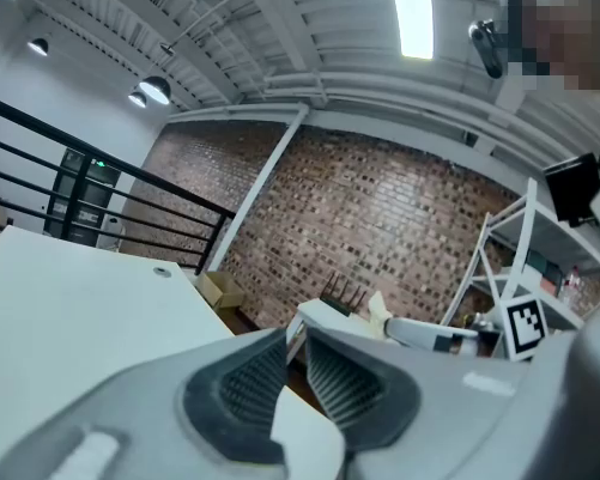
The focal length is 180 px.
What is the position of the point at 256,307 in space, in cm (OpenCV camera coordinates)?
(-41.0, 65.1, 164.7)

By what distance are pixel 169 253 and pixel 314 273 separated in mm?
2215

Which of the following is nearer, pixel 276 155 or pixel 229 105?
pixel 276 155

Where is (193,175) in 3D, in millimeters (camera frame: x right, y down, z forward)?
(-1712, -1055, 2539)

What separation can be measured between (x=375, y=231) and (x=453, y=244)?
0.619m

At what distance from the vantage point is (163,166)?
10.307ft

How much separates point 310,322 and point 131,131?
587.8 cm

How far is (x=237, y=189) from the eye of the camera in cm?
207.9

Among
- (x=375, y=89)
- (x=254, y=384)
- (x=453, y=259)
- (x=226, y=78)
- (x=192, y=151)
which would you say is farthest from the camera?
(x=192, y=151)

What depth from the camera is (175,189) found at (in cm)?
126.1

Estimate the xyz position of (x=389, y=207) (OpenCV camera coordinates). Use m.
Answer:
(0.738, -0.263, 1.400)

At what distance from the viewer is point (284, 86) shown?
182.2 centimetres

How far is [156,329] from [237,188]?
2.020 m

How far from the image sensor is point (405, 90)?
1.268 meters

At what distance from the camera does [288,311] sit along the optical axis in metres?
1.529

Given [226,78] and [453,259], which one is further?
[226,78]

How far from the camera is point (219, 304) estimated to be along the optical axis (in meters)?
1.436

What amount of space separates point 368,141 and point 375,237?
3.098 feet

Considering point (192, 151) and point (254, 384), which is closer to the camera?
point (254, 384)

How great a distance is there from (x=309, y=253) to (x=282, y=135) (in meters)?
1.463

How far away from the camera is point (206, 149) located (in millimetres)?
2576

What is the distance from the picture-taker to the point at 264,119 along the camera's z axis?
217.6 centimetres

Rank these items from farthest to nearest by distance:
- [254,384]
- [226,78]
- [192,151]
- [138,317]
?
[192,151] > [226,78] > [138,317] > [254,384]
